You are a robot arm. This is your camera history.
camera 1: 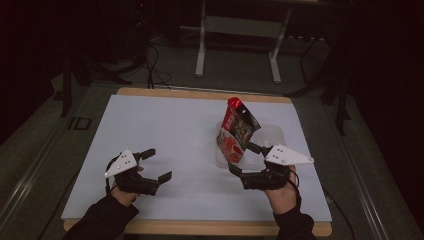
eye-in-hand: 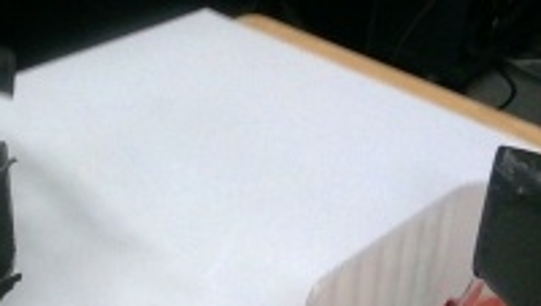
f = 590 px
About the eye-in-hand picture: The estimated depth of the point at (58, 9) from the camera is 125.4 cm.
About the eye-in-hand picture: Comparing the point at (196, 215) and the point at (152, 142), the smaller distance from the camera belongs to the point at (196, 215).
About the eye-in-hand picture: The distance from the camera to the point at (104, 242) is 38.3 cm.
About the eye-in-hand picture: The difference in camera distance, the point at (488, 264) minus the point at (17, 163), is -35.2 cm.
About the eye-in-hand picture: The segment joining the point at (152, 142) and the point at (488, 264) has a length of 41.0 cm.
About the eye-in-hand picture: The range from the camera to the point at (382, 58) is 192.7 cm.
